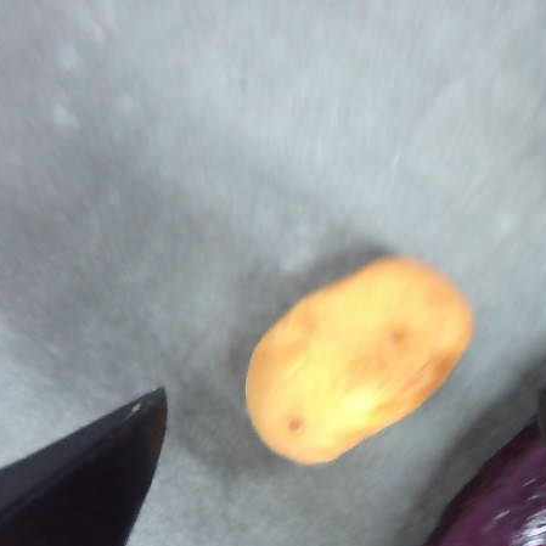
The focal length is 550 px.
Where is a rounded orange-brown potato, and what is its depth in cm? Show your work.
Pixel: (371, 343)
Edge pixels: (252, 418), (460, 292)
Size in pixels = √((460 - 252)² + (418 - 292)²) = 243 px
Real size ≈ 9.4 cm
Depth = focal length × real size / size in pixels = 550 × 9.4 / 243 = 21.3 cm
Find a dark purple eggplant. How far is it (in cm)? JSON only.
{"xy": [508, 516], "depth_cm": 20.6}
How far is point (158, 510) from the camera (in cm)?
24.7
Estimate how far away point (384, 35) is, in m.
0.281
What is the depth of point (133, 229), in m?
0.270
